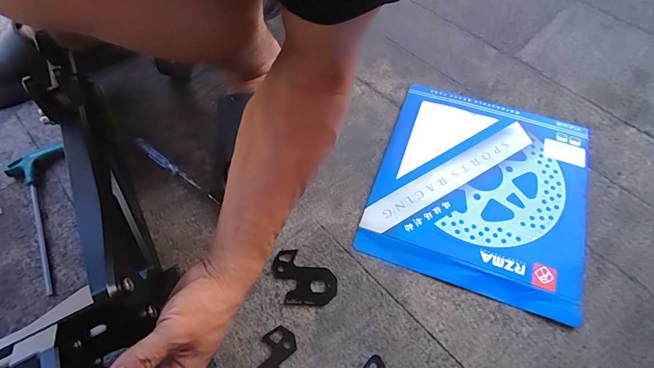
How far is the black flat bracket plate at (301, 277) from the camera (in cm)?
39.4
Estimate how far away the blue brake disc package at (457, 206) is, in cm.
44.9
